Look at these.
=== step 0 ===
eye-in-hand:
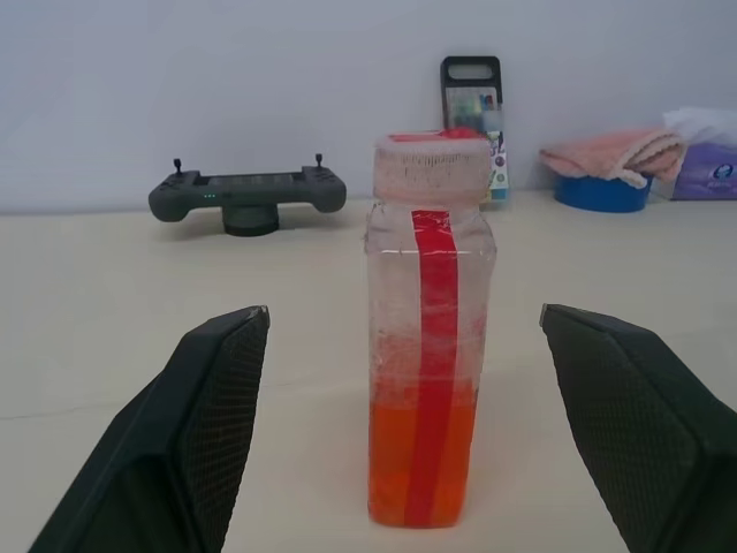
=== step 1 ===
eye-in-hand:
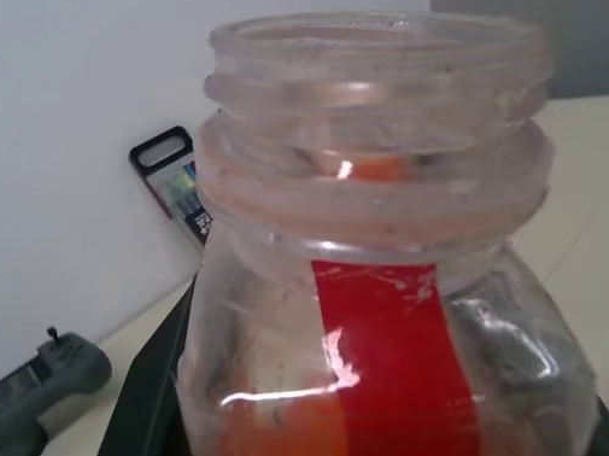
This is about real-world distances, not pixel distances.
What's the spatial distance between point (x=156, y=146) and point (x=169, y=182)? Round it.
Just about 5cm.
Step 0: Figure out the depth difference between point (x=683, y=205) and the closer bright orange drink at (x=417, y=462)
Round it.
45cm behind.
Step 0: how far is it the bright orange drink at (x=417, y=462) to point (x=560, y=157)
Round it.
About 57cm.
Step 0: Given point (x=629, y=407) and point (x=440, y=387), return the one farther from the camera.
Farther: point (x=440, y=387)
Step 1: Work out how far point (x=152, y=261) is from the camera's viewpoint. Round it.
The depth is 60cm.
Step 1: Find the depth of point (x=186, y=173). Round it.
59cm.
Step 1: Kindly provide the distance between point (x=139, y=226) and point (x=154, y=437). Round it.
approx 56cm
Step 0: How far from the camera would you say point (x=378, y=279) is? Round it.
Estimated at 15cm.
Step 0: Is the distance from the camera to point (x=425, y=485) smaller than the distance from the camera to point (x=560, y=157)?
yes
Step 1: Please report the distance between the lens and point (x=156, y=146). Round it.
Looks like 58cm.
